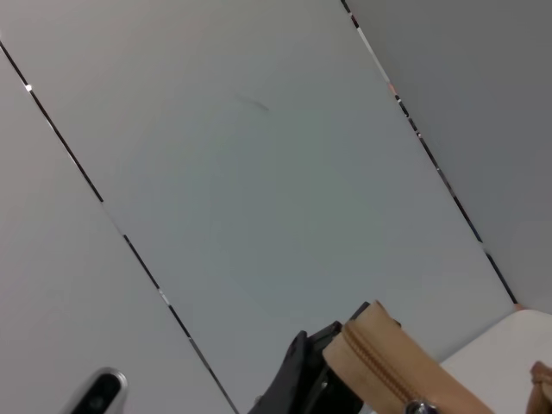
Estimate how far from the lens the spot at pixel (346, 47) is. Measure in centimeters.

71.2 cm.

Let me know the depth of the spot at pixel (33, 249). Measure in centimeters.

65.0 cm.

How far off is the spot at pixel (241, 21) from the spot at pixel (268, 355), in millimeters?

445 mm.

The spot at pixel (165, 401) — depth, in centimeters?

68.8 cm.

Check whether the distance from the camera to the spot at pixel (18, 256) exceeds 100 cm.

No.

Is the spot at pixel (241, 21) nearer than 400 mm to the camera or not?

No.

